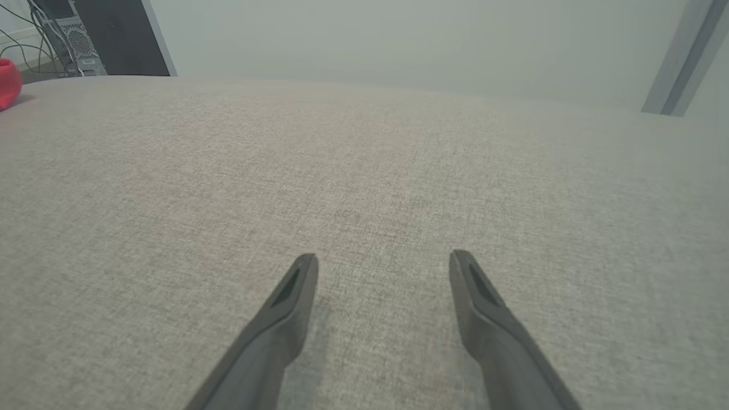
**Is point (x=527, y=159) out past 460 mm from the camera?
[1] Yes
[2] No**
2

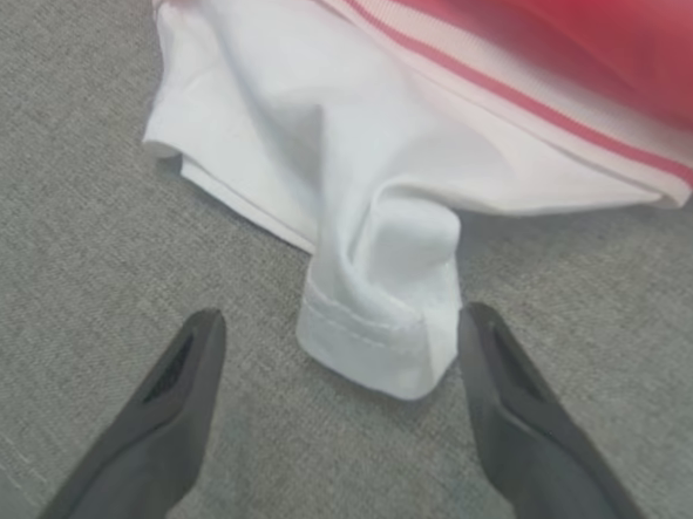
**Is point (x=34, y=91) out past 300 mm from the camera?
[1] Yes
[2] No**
2

